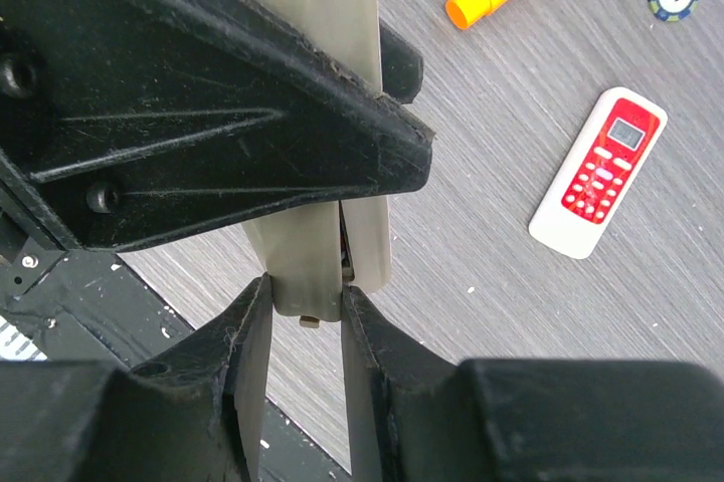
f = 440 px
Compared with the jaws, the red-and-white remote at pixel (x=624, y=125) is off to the right.
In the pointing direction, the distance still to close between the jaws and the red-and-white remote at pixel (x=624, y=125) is 0.204 meters.
